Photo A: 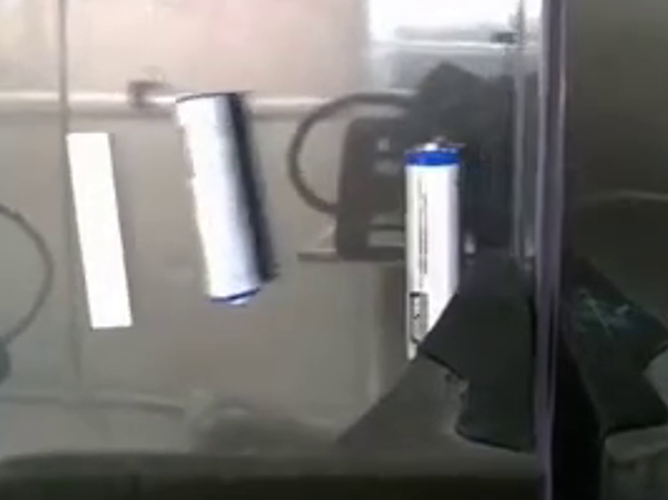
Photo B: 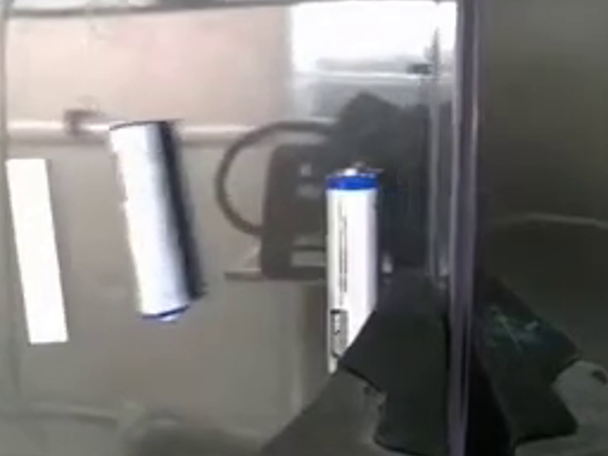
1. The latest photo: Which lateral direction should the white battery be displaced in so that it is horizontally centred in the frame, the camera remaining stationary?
right
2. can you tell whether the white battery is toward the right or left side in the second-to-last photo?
left
